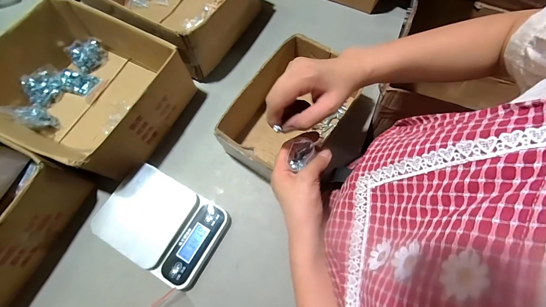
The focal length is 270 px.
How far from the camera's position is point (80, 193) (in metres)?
0.478

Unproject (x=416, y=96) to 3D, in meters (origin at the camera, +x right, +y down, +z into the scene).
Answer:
(0.254, -0.100, 0.472)

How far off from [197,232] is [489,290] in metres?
0.400

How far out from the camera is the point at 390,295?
0.640 ft

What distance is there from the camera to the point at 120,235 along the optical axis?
17.19 inches

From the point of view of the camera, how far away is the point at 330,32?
2.137 feet

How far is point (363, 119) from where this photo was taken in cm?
53.3

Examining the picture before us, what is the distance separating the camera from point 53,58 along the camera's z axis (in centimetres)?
56.3

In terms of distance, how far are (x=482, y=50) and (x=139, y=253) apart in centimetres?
57.5

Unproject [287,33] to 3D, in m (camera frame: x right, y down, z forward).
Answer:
(0.034, -0.291, 0.646)

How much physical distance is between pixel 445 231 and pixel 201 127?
0.466 m

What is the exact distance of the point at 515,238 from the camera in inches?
5.83

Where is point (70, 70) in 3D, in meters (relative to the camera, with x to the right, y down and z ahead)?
(-0.437, -0.180, 0.576)

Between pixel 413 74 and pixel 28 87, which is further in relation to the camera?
pixel 28 87

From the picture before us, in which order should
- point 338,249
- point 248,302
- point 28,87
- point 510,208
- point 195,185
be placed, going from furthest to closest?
point 28,87 → point 195,185 → point 248,302 → point 338,249 → point 510,208

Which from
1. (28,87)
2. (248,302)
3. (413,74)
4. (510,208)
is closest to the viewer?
(510,208)

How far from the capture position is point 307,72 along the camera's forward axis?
29.8 centimetres

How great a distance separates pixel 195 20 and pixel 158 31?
160 millimetres

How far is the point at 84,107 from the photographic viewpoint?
0.567 m

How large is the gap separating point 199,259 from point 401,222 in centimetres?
33.4

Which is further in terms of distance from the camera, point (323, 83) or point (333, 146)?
point (333, 146)

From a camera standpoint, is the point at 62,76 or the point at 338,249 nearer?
the point at 338,249

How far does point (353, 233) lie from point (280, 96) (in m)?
0.167
